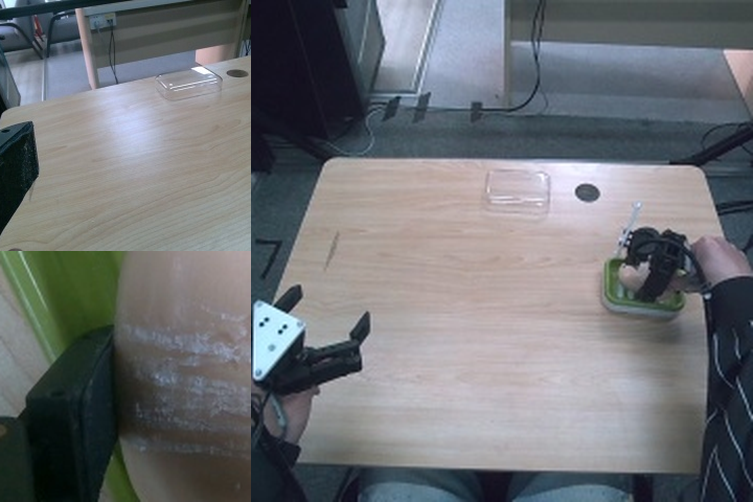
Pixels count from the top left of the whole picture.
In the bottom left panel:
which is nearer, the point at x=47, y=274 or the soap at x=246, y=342 the soap at x=246, y=342
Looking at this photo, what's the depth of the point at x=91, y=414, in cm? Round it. 7 centimeters
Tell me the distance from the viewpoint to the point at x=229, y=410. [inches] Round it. 3 inches
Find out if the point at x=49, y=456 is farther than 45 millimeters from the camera yep
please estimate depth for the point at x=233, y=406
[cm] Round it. 7 centimeters
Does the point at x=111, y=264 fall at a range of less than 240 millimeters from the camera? yep
